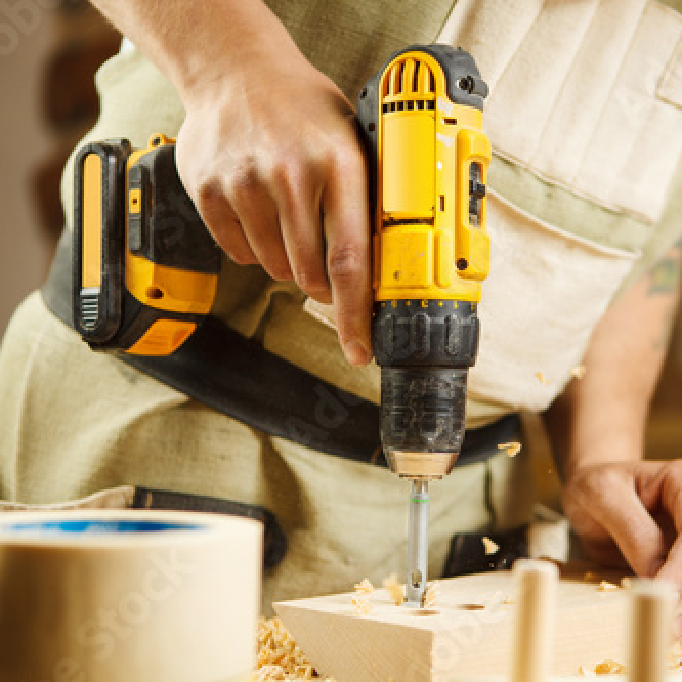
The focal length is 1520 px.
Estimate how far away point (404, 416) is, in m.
0.667
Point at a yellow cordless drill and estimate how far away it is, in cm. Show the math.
Location: (408, 259)
Edges: (76, 234), (486, 275)
Size in pixels = √((486 - 76)² + (275 - 234)²) = 412 px
Actual size ≈ 18.0 cm
Depth = focal length · actual size / size in pixels = 1520 · 18.0 / 412 = 66.4 cm
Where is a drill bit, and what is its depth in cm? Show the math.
Location: (416, 543)
Edges: (414, 607), (420, 478)
Size in pixels = √((420 - 414)² + (607 - 478)²) = 129 px
Actual size ≈ 5.8 cm
Depth = focal length · actual size / size in pixels = 1520 · 5.8 / 129 = 68.3 cm
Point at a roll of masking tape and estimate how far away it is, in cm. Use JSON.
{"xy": [105, 597], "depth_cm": 49.5}
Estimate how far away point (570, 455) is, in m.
0.914
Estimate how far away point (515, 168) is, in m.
0.780
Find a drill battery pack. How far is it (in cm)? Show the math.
Location: (138, 250)
Edges: (123, 140), (152, 355)
Size in pixels = √((152 - 123)² + (355 - 140)²) = 217 px
Actual size ≈ 10.6 cm
Depth = focal length · actual size / size in pixels = 1520 · 10.6 / 217 = 74.2 cm
